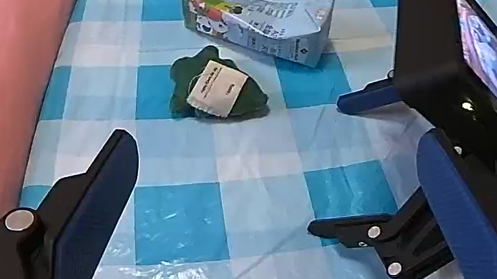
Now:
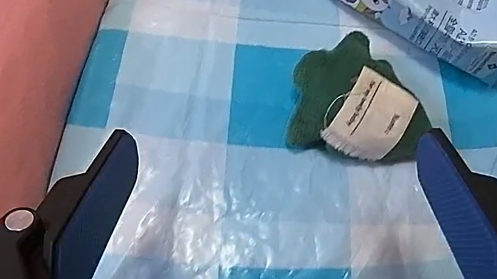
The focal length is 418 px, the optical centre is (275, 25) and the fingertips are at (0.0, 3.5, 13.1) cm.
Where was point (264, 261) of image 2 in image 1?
[163, 183]
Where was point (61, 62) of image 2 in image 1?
[33, 84]
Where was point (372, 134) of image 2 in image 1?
[218, 96]
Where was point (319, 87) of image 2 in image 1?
[183, 75]
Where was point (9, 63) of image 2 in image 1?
[1, 84]
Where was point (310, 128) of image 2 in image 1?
[182, 100]
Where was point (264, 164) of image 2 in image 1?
[159, 128]
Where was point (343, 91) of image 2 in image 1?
[197, 74]
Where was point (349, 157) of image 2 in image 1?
[210, 116]
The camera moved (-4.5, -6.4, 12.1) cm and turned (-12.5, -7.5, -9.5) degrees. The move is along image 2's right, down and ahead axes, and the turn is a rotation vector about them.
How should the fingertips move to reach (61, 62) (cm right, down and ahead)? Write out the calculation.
Match in image 1: (33, 84)
Lens distortion: noticeable, but triangulation still works here
Without the rotation = (33, 84) rotated by (12.5, 7.5, 9.5) degrees = (102, -42)
Parallax in y = -42 - 62 = -104 px
Pixels from centre = -42 - 25 = -67 px
Depth = (focal length · move down - pixels from centre · move ahead) / parallax = (418 · (-6.4) - (-67) · 12.1) / (-104) = (-2675.2 - (-810.7)) / (-104) = -1864.5 / (-104) = 17.9 cm
Right of the camera ≈ -10.0 cm
Down from the camera ≈ 1.8 cm
Offset = (right, down, depth) - fingertips = (-10.0, 1.8, 17.9) - (0.0, 3.5, 13.1) = (-10.0, -1.7, 4.8) cm
Between the fingers? no
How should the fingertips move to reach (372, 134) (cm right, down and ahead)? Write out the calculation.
Match in image 1: (218, 96)
Lens distortion: small
Without the rotation = (218, 96) rotated by (12.5, 7.5, 9.5) degrees = (270, -1)
Parallax in y = -1 - 134 = -135 px
Pixels from centre = -1 - 25 = -26 px
Depth = (focal length · move down - pixels from centre · move ahead) / parallax = (418 · (-6.4) - (-26) · 12.1) / (-135) = (-2675.2 - (-314.6)) / (-135) = -2360.6 / (-135) = 17.5 cm
Right of the camera ≈ 4.2 cm
Down from the camera ≈ 4.7 cm
Offset = (right, down, depth) - fingertips = (4.2, 4.7, 17.5) - (0.0, 3.5, 13.1) = (4.2, 1.2, 4.4) cm
Between the fingers? no
